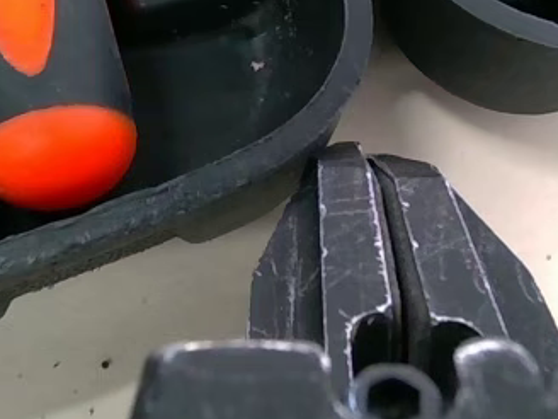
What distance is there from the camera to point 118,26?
0.114 meters

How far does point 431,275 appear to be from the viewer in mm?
67

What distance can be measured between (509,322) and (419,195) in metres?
0.021

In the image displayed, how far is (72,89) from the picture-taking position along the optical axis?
9.1 cm

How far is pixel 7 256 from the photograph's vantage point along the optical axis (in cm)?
7.6

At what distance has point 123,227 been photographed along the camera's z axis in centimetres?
7.8

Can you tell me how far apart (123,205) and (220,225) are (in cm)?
2.2

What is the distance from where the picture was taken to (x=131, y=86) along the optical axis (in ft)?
0.380

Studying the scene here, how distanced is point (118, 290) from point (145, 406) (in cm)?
6.1

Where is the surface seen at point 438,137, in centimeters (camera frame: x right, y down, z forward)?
(2.9, -1.3, 11.8)

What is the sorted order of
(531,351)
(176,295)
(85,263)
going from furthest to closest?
(176,295) → (85,263) → (531,351)

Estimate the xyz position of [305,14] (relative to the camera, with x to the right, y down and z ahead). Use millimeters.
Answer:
(4, -32, 107)

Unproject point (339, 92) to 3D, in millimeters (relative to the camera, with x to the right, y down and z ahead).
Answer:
(8, -15, 86)

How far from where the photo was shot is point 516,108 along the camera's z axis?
112 mm

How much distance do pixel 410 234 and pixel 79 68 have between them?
0.169 ft

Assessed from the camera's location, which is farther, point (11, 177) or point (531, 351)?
point (11, 177)

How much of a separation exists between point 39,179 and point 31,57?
0.017m

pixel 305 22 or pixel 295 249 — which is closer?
pixel 295 249

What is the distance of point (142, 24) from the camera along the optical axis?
0.114 metres

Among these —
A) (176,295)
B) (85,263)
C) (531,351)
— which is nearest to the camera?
(531,351)

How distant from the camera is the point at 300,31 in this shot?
0.109 m

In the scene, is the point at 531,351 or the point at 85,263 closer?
the point at 531,351

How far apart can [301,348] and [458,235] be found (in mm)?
28
